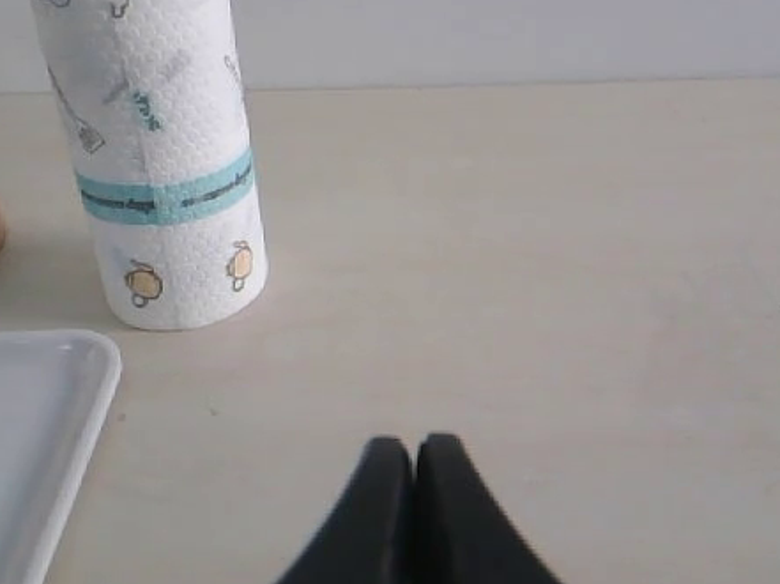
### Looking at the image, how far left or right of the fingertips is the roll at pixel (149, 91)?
108mm left

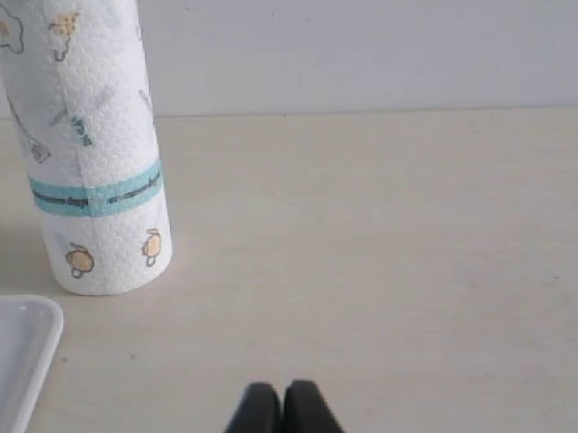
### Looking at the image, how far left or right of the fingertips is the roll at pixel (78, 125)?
112mm left

